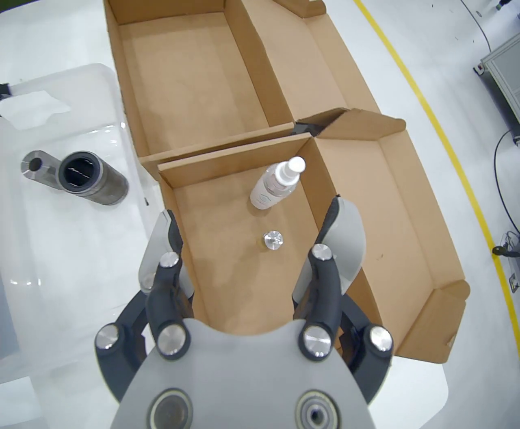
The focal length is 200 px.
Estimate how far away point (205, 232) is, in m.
0.288
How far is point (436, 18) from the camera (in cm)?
173.3
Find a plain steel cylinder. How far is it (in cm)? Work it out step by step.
Location: (83, 174)
Edge pixels: (86, 198), (101, 158)
Apparent size = √((101 - 86)² + (198 - 158)²) = 43 px
Physical size ≈ 5.0 cm
Distance from the camera = focal length · physical size / apparent size = 200 · 5.0 / 43 = 23.3 cm
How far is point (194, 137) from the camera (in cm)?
31.3
